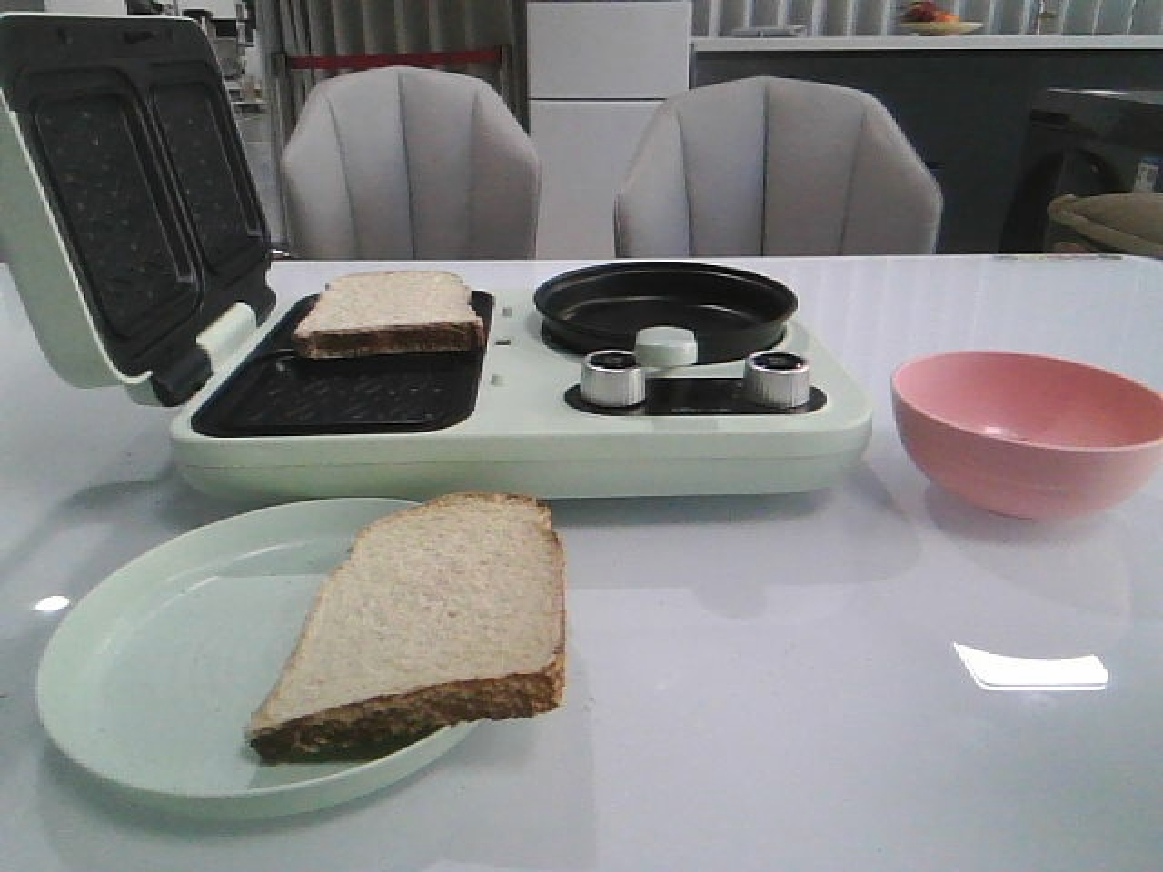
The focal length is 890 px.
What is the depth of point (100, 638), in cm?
35.8
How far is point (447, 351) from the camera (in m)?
0.53
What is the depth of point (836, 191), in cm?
138.7
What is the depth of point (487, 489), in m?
0.43
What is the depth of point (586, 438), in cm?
42.7
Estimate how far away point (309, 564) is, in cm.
42.1
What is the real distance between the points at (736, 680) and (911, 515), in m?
0.17
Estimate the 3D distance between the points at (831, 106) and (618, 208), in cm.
38.7
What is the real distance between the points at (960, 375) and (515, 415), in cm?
26.8
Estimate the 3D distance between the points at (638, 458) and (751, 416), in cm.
6.4
